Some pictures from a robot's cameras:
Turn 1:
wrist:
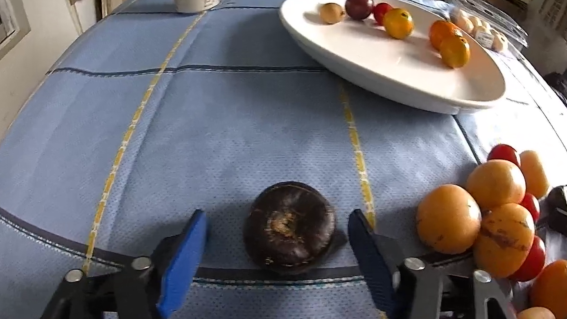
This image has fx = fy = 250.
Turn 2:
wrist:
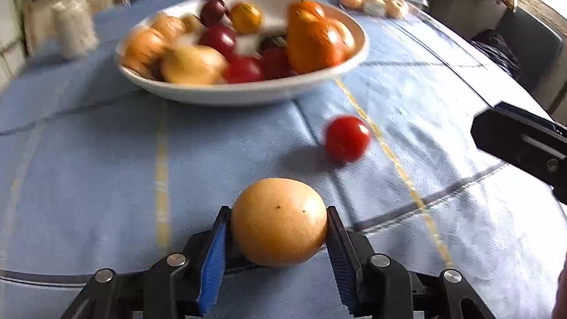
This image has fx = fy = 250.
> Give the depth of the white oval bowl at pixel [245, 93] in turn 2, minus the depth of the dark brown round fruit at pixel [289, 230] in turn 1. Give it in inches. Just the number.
2.3
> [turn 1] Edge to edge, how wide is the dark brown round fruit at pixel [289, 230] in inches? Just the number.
1.5
